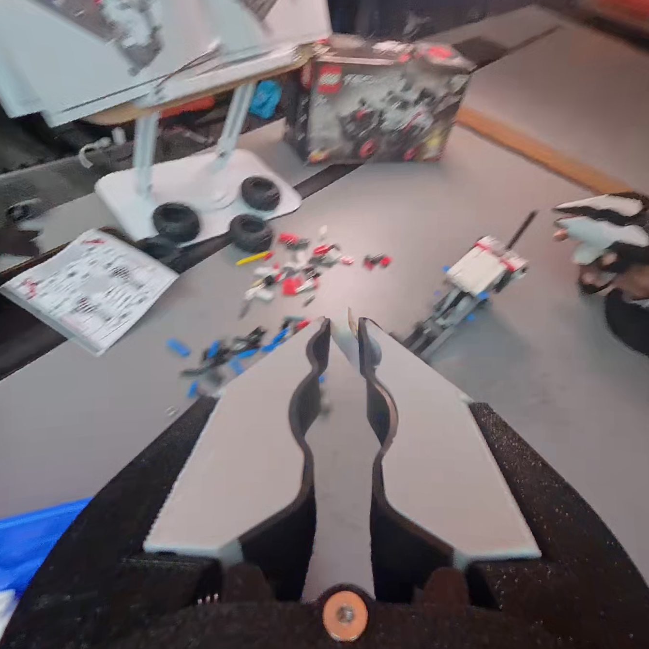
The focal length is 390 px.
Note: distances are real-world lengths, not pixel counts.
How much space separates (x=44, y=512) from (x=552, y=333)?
20.98 inches

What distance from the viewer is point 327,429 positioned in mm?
359

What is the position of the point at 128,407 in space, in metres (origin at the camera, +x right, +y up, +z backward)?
(-0.171, -0.075, -0.348)

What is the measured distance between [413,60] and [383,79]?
54 mm

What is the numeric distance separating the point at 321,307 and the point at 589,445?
0.327 m

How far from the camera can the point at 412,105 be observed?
0.636 m

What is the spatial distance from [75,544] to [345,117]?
65.2cm

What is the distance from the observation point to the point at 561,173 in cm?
78.0

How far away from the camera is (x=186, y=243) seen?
492mm

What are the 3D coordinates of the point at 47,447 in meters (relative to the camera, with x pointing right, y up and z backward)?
(-0.220, -0.101, -0.316)

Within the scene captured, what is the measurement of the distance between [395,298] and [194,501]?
1.439ft

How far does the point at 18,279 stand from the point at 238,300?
21.4cm

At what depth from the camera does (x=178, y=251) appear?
0.448 m

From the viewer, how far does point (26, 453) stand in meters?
0.311

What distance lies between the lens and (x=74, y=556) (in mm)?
61

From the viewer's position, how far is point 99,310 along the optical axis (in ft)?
1.313

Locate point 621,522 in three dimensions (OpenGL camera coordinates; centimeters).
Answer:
(28.1, -18.8, -33.4)

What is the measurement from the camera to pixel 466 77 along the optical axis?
2.088 feet
